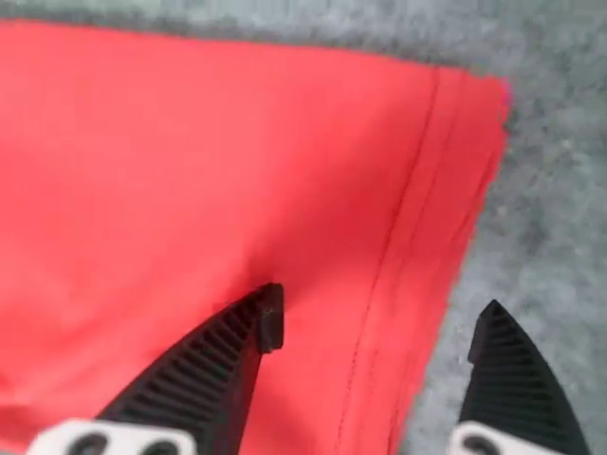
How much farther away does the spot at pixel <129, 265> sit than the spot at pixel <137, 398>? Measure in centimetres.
~4.8 cm
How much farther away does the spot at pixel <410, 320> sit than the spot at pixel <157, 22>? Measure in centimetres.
~2.1 cm
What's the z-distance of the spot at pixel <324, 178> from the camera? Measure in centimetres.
~12.1 cm
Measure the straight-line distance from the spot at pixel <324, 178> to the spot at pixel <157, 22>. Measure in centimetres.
~6.1 cm
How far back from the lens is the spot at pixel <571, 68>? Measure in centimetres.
~11.5 cm
